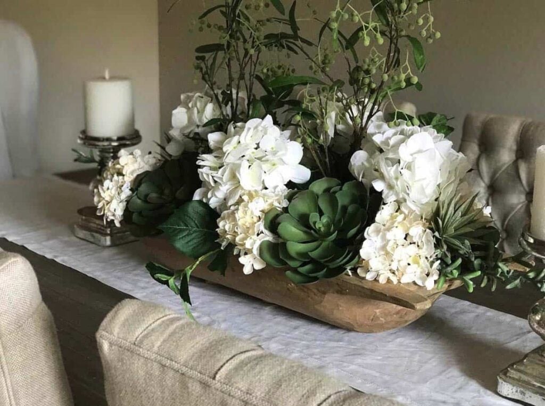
how far apart the white pillar candle located at [109, 107] and the surface at [278, 323]
(A) 69 centimetres (B) 43 centimetres
Answer: A
Depth to the white pillar candle located at [109, 107], please.
(A) 298 centimetres (B) 201 centimetres (C) 92 centimetres (D) 136 centimetres
Answer: B
Find the distance between the silver candle holder located at [89, 213] and the camera.
(A) 197 centimetres (B) 759 centimetres (C) 387 centimetres (D) 101 centimetres
Answer: A
What distance separates the succulent rosette located at [318, 230] from the camera?
(A) 141 centimetres (B) 71 centimetres
Answer: A
So how far away from us is the wooden dough bowl located at [321, 294] in this picture?
(A) 147 centimetres (B) 266 centimetres (C) 483 centimetres
Answer: A
How distant is the white hydrangea bloom located at [407, 163] from the silver candle holder located at [89, 213]?
(A) 42 centimetres (B) 79 centimetres (C) 150 centimetres (D) 283 centimetres
Answer: B
How far away from the viewer does the surface at [69, 295] sit?
(A) 80 centimetres (B) 165 centimetres
Answer: B
Let me know the depth of the white hydrangea bloom located at [407, 163].
(A) 89 centimetres (B) 139 centimetres
Answer: B
